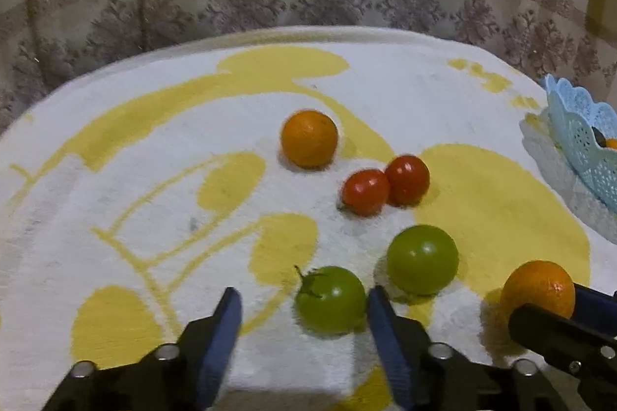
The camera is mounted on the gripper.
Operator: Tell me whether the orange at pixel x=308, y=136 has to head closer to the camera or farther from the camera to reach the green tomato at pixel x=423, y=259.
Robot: closer
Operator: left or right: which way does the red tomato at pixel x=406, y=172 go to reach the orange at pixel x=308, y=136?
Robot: left
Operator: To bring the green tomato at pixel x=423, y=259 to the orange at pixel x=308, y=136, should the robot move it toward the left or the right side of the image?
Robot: left
